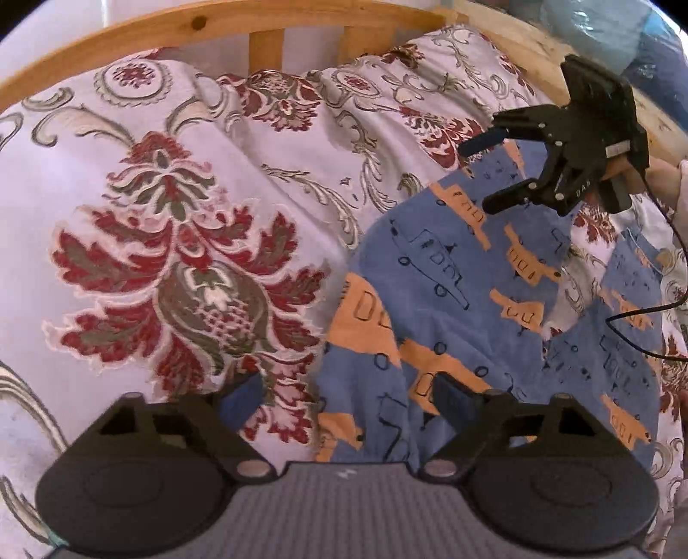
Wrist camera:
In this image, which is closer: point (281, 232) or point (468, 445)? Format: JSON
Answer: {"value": "point (468, 445)"}
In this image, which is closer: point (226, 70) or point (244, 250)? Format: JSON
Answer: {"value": "point (244, 250)"}
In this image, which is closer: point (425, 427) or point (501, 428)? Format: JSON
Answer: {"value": "point (501, 428)"}
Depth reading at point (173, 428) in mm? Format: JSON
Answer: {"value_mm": 77}
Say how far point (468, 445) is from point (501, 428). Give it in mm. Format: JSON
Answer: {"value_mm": 13}
